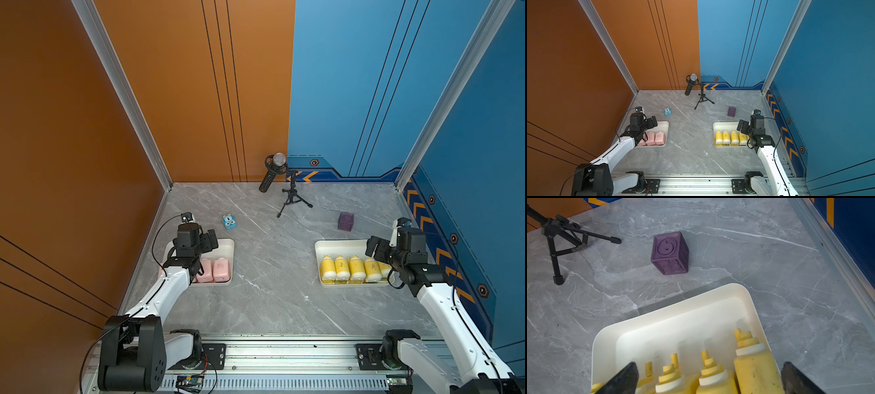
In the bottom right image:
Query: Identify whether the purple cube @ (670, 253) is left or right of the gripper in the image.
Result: Left
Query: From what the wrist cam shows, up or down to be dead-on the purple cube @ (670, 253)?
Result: Up
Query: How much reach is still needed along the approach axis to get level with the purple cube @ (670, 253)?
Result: Around 19.9 cm
